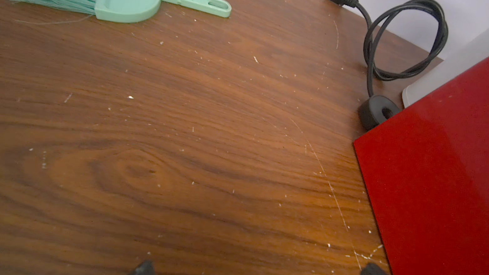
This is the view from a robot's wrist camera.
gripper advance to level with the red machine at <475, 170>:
6.2cm
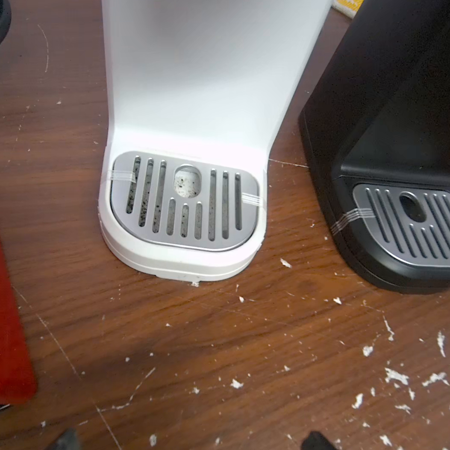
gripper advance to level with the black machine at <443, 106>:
15.4cm
